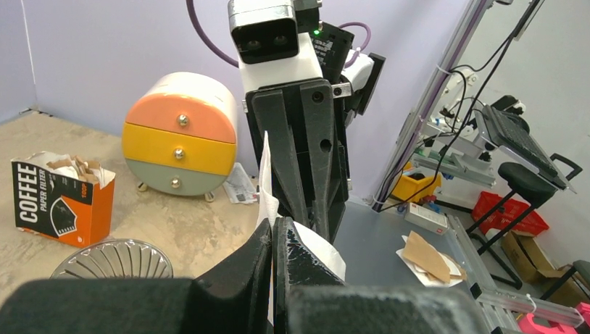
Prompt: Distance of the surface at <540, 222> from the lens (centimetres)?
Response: That's 256.6 centimetres.

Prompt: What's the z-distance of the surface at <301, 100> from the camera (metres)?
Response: I'd say 0.217 metres.

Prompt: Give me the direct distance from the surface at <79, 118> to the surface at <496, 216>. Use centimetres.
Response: They're about 277.0 centimetres apart.

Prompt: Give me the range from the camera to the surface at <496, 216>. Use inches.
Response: It's about 96.4 inches away.

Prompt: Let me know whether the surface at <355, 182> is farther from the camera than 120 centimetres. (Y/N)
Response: N.

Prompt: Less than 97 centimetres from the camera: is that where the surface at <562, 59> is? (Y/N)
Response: N.

